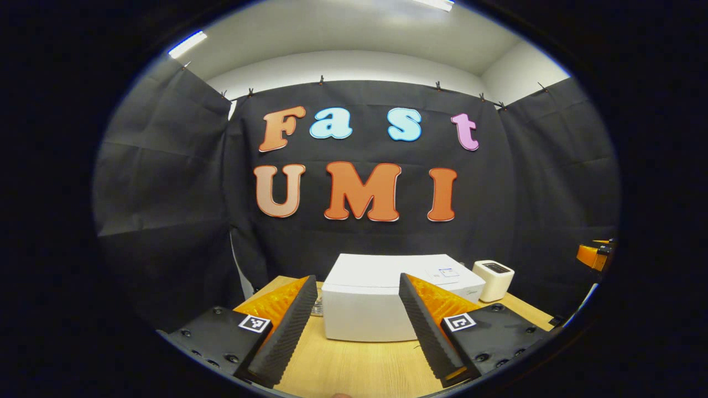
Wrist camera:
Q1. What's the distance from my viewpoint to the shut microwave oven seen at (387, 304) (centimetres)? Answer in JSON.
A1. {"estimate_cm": 33.0}

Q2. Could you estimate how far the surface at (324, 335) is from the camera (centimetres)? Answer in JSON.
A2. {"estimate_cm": 40.8}

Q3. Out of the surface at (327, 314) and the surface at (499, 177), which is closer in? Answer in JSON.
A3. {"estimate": "surface at (327, 314)"}

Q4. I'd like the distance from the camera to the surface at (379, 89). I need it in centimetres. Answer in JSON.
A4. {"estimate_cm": 88.9}

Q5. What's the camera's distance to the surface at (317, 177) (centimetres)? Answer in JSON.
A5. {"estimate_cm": 86.0}

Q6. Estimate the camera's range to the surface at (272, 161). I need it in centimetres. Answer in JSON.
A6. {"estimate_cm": 88.0}

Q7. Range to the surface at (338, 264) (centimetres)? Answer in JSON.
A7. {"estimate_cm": 49.1}

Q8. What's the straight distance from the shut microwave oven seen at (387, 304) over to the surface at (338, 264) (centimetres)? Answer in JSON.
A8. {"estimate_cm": 20.8}

